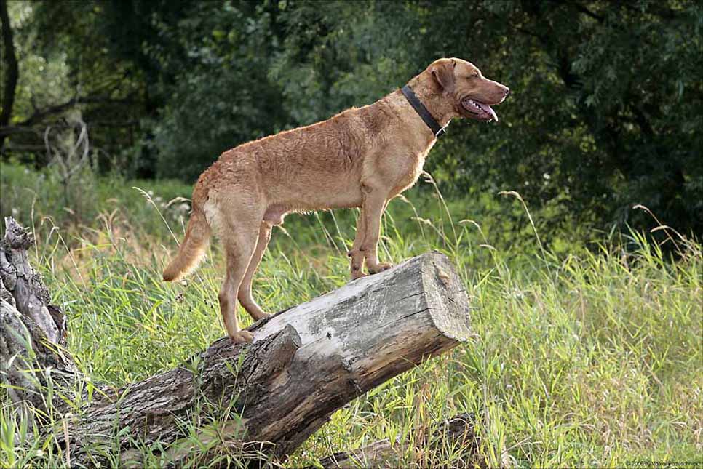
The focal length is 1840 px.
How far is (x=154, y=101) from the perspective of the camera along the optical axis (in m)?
40.0

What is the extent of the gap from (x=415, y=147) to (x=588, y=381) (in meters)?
2.68

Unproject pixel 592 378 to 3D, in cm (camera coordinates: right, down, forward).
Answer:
(147, 88, 1125)

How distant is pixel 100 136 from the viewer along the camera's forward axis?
4344cm

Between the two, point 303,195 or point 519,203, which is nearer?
point 303,195

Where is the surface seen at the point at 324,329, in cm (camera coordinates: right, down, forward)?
(-12, 42, 802)

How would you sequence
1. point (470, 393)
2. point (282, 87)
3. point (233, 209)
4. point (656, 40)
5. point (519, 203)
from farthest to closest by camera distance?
point (282, 87) → point (519, 203) → point (656, 40) → point (470, 393) → point (233, 209)

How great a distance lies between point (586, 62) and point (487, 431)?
9.71 metres

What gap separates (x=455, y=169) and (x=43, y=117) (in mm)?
19065

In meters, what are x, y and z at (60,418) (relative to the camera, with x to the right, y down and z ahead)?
(-1.28, 0.81, 8.08)

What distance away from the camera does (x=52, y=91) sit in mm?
43937

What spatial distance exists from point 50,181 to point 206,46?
8.91 meters

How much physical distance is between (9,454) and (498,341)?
17.9ft

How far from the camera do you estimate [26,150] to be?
142 ft

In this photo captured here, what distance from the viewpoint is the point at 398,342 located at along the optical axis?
789 cm

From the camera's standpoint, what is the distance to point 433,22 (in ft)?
67.6

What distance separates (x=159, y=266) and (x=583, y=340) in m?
3.00

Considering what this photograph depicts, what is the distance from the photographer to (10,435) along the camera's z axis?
261 inches

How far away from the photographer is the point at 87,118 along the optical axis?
42.0 m

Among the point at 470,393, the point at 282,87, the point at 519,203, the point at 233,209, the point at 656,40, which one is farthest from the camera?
the point at 282,87

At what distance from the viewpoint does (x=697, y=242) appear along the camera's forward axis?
18.9 m

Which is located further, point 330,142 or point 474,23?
point 474,23

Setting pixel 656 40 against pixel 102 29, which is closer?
pixel 656 40
